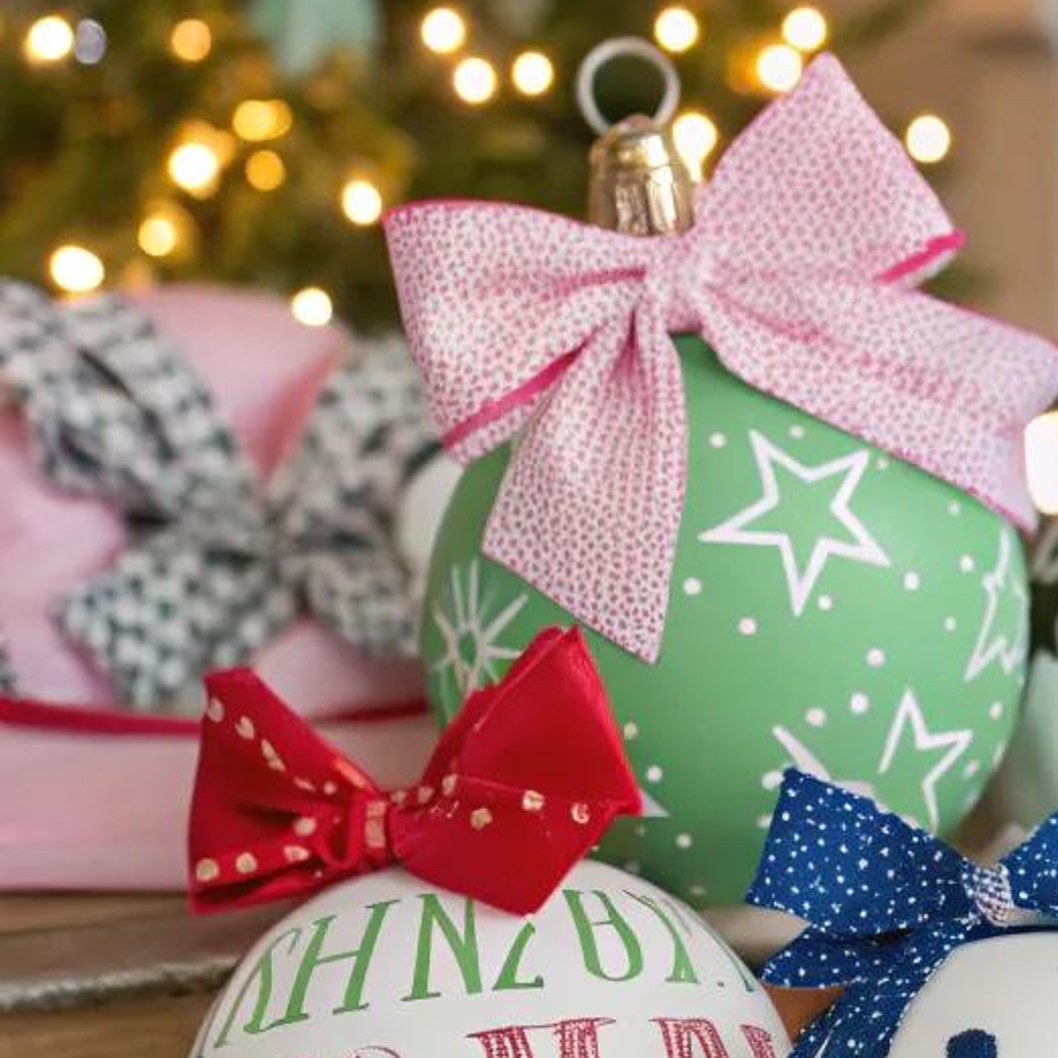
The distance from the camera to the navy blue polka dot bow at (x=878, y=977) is 0.667m.
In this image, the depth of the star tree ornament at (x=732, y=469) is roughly 0.752m.
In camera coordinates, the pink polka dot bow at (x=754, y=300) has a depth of 0.765m.
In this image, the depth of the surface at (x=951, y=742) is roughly 0.774m.
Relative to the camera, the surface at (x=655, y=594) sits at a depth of 0.745m.
